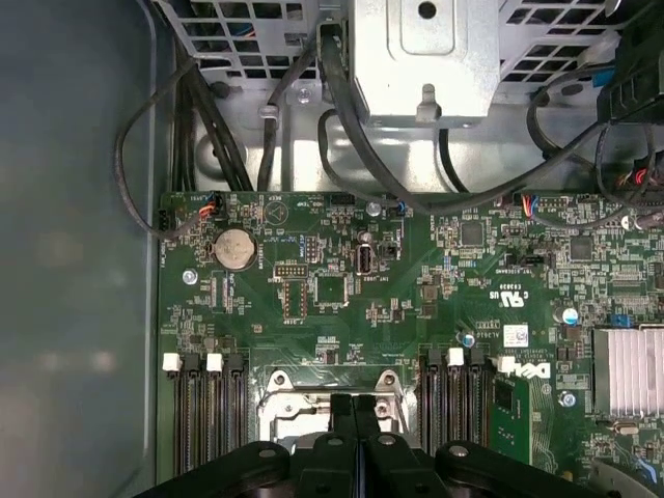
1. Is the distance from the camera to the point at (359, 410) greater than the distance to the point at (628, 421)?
no
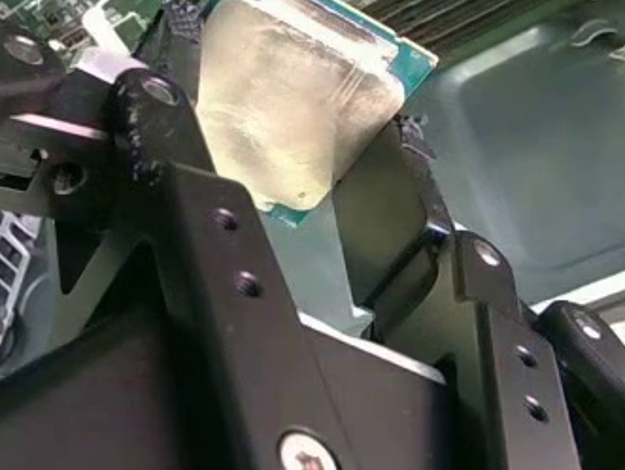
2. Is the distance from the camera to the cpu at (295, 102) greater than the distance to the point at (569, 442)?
yes
